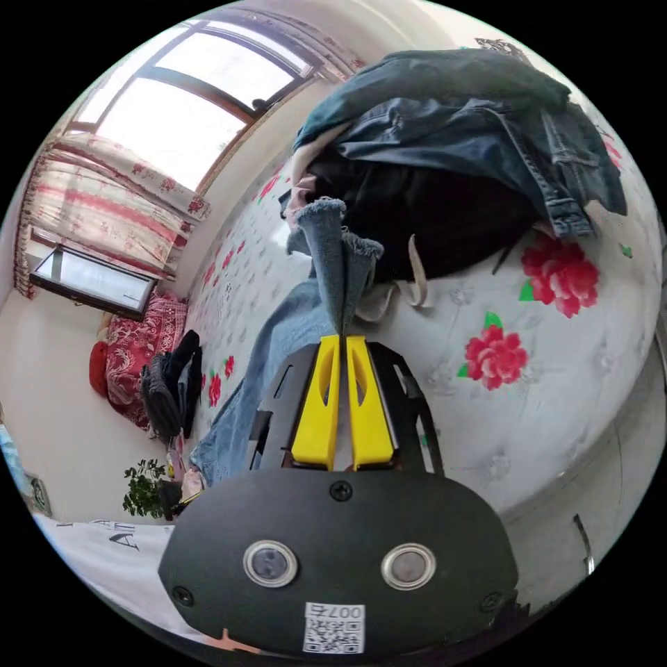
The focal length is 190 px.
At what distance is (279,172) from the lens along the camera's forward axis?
3.528ft

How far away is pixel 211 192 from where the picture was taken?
116.2 centimetres

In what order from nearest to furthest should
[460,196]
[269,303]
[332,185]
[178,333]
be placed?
1. [460,196]
2. [332,185]
3. [269,303]
4. [178,333]

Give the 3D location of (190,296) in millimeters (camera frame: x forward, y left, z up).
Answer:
(1683, 1510, 455)

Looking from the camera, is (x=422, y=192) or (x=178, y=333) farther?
(x=178, y=333)

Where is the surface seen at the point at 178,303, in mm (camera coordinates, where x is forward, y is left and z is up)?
(1595, 1606, 375)

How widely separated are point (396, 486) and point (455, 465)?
0.249 metres

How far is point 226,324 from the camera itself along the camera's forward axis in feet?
2.594

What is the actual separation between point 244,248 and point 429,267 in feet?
3.234

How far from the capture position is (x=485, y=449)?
184 millimetres

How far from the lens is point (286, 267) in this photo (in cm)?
57.2

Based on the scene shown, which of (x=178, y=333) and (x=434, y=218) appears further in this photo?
(x=178, y=333)

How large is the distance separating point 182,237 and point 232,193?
23.73 inches

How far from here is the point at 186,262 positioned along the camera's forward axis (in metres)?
1.493

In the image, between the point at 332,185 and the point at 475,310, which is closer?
the point at 475,310

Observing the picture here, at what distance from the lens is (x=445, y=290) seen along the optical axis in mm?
270

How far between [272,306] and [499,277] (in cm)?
55.3

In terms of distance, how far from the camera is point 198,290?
1488 millimetres

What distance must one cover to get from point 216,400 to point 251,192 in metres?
1.647

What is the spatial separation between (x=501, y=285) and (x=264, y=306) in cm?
60.3

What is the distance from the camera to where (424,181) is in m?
0.211

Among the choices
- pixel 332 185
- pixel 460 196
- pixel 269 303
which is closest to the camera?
pixel 460 196

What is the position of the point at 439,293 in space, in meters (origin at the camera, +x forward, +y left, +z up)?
(0.276, -0.164, 0.073)
